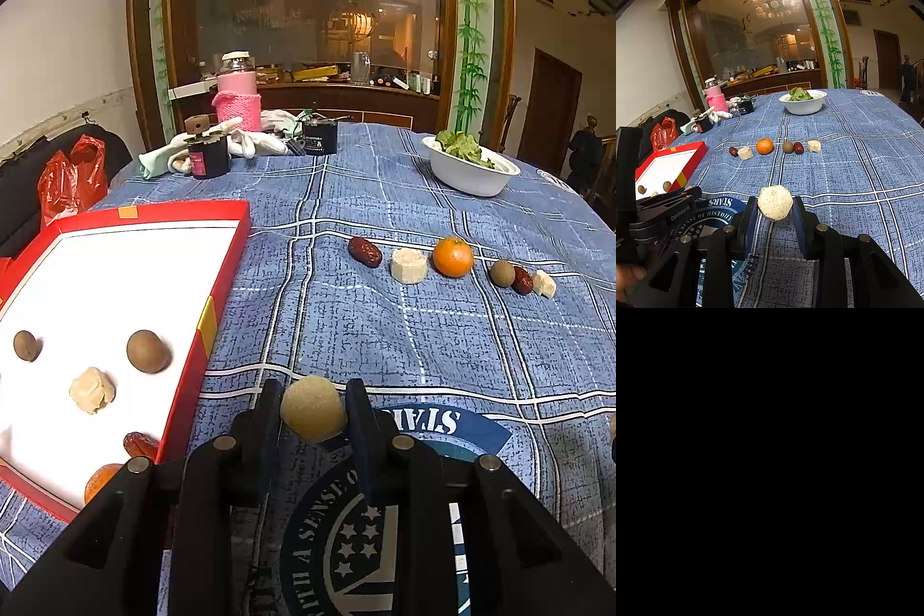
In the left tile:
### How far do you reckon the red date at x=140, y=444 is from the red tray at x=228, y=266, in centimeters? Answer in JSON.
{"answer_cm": 12.6}

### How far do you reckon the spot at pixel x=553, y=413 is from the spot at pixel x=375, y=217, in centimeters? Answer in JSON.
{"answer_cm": 22.6}

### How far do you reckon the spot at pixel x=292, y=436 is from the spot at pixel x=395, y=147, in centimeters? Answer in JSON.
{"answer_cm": 49.5}

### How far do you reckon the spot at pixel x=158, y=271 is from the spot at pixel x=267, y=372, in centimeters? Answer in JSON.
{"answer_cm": 13.2}

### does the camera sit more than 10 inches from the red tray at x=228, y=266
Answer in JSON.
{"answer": false}

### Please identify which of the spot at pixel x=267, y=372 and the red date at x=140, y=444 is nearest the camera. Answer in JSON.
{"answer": "red date at x=140, y=444"}

